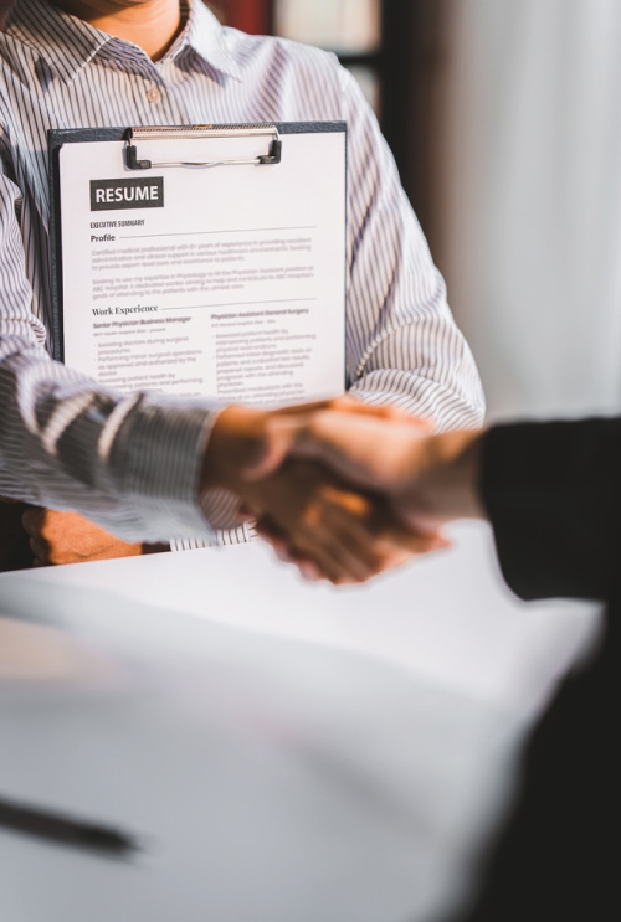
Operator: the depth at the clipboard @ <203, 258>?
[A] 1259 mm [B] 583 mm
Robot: [A] 1259 mm
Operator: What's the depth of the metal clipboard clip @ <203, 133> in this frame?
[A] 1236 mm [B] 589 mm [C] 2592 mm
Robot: [A] 1236 mm
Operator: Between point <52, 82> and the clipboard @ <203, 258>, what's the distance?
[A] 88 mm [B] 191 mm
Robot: [B] 191 mm
